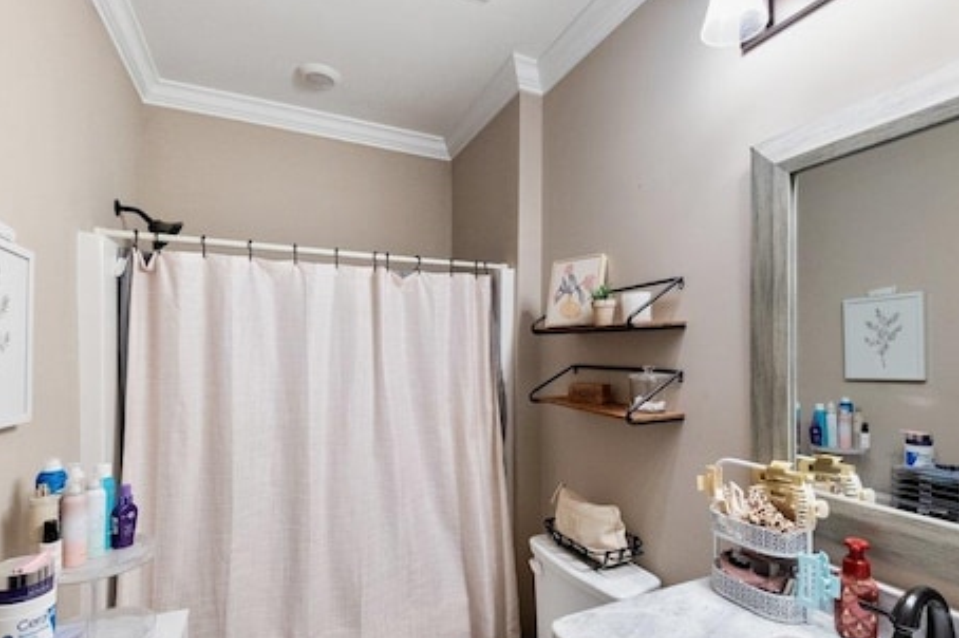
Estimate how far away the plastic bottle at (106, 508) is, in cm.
118.1
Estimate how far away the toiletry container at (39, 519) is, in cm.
102.8
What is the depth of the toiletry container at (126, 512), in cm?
118.4
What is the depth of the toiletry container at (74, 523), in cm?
106.8
